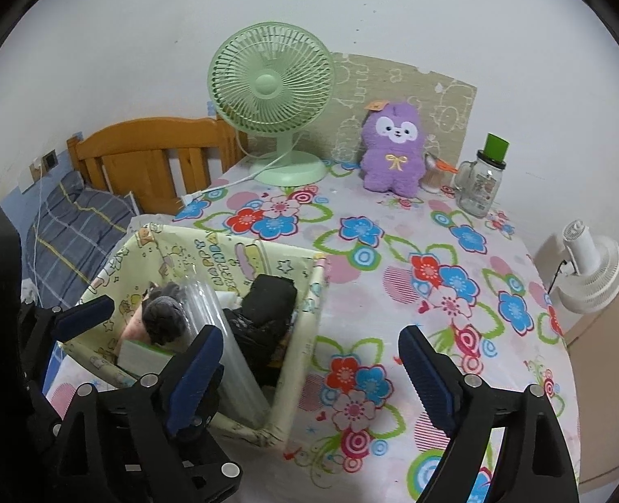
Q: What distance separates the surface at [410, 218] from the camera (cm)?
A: about 43.7 cm
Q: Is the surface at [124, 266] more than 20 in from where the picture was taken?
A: no
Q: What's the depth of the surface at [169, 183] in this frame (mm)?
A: about 746 mm
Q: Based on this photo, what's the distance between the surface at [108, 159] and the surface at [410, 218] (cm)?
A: about 106.4 cm
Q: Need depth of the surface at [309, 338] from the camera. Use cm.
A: about 15.5 cm
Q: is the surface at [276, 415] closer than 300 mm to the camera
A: yes
